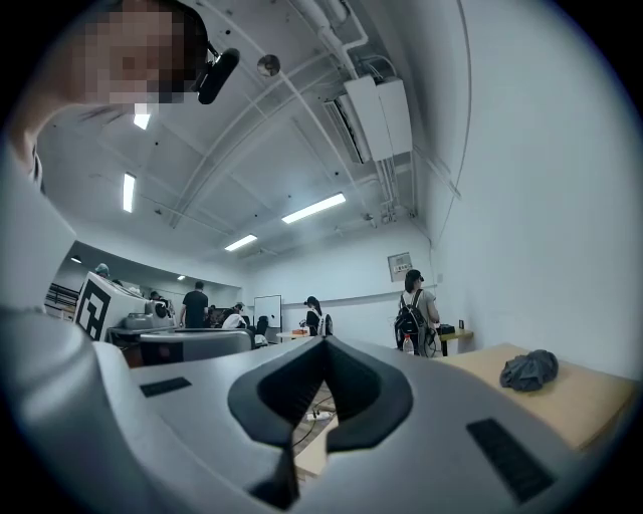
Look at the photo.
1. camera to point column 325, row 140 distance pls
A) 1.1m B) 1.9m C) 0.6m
B
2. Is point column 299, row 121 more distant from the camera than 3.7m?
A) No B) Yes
A
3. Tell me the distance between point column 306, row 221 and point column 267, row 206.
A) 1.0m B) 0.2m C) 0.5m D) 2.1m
A
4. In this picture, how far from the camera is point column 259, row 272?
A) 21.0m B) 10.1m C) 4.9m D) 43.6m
C
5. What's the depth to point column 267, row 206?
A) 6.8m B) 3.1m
B
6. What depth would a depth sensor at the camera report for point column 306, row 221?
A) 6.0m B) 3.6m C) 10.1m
B
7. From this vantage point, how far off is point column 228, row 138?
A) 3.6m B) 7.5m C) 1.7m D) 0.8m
C
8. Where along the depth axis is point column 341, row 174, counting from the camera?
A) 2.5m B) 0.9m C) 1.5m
A
